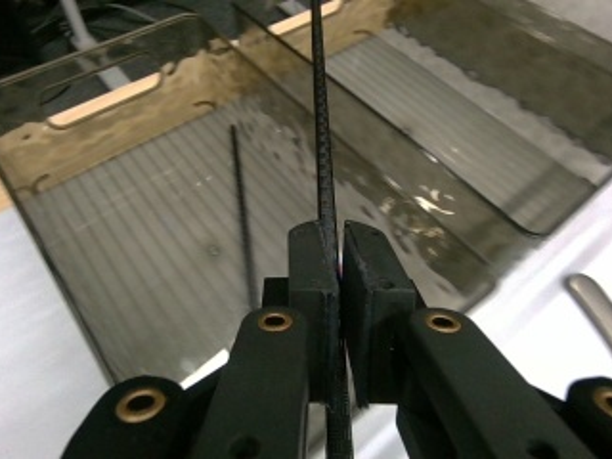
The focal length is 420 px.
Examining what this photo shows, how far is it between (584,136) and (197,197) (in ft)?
1.032

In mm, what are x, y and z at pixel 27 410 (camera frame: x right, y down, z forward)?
(-148, 96, 214)

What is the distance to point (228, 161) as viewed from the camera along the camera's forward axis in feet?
1.016

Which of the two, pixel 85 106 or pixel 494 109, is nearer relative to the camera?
pixel 85 106

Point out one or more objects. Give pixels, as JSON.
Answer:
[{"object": "thin black chopstick", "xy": [324, 144]}]

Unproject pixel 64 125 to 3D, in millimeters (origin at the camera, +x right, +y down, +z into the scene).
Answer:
(-168, -72, 281)

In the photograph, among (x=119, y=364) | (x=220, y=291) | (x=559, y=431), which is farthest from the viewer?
(x=220, y=291)

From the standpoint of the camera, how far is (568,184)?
0.317 meters

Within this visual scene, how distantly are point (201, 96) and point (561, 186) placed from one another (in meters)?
0.285

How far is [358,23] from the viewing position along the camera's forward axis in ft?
1.293

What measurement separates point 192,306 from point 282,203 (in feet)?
0.307

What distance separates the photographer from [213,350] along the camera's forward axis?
23.6cm

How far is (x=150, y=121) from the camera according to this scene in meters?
0.314

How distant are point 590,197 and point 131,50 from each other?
0.340 meters

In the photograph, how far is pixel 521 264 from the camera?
27.9 cm

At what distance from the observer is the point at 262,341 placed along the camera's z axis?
0.216ft

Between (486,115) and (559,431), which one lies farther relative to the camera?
(486,115)

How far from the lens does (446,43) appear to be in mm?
406
